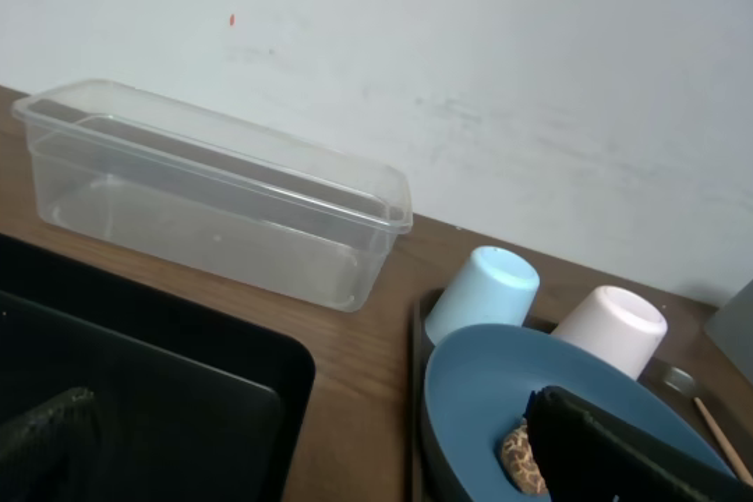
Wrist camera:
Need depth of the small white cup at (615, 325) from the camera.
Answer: 341 millimetres
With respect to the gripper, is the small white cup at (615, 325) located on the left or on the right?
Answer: right
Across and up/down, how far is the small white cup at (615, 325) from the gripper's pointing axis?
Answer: 227 millimetres right and 128 millimetres down
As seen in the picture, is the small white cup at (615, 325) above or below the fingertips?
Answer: above
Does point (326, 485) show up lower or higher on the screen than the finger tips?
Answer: lower
